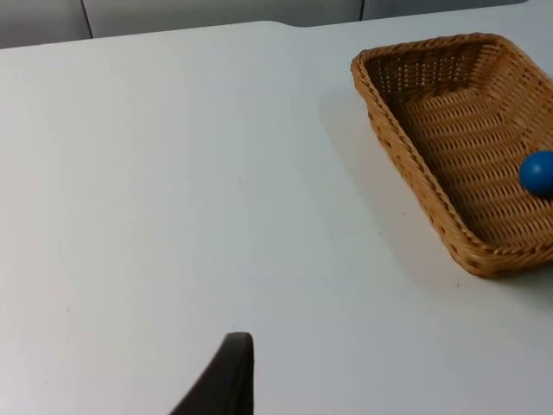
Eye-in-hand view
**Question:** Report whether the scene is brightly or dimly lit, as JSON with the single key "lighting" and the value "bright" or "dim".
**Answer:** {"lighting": "bright"}

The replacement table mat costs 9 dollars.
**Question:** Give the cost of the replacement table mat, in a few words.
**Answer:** 9 dollars

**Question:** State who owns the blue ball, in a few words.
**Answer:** Can't tell from the photo

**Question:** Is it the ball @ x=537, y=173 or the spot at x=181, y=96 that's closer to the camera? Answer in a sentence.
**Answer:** In this photo, of the ball @ x=537, y=173 and the spot at x=181, y=96, the one closer to the camera is the ball @ x=537, y=173.

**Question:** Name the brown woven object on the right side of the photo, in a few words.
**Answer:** a basket

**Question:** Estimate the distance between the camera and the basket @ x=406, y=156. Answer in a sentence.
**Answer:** The basket @ x=406, y=156 sits 494 mm from the camera.

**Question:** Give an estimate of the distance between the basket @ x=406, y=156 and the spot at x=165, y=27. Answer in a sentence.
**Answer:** The distance of the basket @ x=406, y=156 from the spot at x=165, y=27 is about 453 mm.

